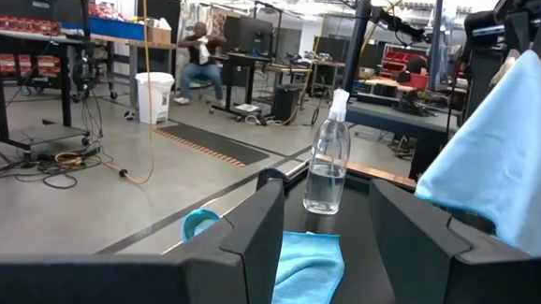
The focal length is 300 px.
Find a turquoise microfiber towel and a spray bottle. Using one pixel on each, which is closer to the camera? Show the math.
Turquoise microfiber towel: at (311, 267), depth ≈ 44.6 cm
Spray bottle: at (329, 152), depth ≈ 59.4 cm
Compare the depths: 44.6 < 59.4
Closer: turquoise microfiber towel
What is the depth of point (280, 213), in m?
0.092
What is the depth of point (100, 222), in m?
1.824
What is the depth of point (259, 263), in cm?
7.0
